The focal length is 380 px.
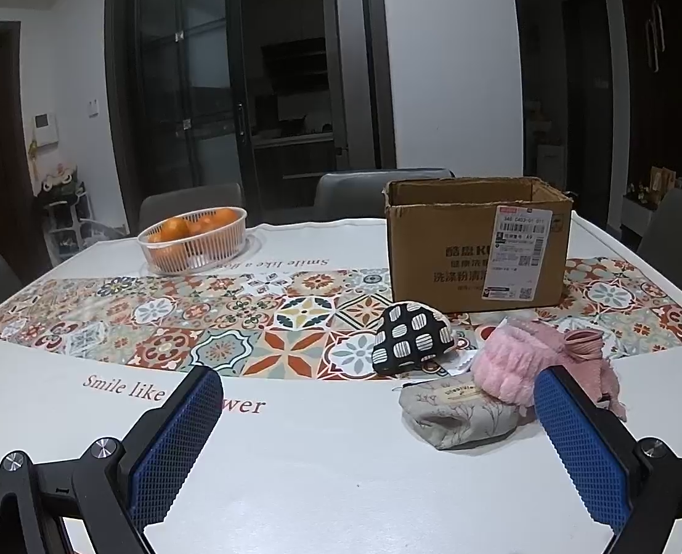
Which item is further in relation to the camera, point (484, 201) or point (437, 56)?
point (437, 56)

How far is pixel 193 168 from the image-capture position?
1923 mm

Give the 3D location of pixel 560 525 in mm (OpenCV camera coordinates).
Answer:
(154, 185, 198)

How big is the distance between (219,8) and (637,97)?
8.903 feet

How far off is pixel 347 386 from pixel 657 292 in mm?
491

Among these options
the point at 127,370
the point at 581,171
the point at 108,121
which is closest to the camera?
the point at 127,370

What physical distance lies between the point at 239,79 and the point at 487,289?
1700 millimetres

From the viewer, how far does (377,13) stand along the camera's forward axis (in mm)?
1362

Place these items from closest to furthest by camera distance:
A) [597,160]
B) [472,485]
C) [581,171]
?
[472,485], [597,160], [581,171]

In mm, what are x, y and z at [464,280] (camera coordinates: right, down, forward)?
(155, 5, 459)

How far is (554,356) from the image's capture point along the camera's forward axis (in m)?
0.283

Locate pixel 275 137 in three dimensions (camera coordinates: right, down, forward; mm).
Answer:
(-730, -1482, 3842)

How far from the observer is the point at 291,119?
3.717m

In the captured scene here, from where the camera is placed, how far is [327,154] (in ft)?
11.650

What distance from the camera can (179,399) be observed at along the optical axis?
3.62 inches

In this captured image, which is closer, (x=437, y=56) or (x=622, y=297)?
(x=622, y=297)

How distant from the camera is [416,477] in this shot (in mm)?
271

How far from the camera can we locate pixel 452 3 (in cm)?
127.6

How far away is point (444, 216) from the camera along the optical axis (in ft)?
1.397

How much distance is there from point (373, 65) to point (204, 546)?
1718 mm

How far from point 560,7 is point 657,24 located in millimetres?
1463

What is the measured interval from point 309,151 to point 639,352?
3.552 metres

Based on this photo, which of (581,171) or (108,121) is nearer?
(108,121)
